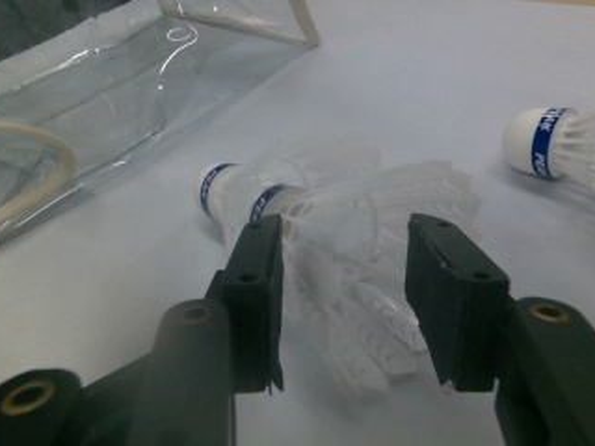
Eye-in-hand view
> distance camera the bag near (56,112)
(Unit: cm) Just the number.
30.1
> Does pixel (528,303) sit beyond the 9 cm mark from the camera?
No
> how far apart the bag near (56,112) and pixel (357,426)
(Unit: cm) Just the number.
30.4
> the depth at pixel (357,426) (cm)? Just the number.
11.3
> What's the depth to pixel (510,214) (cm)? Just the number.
15.1
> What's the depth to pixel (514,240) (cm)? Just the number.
14.3
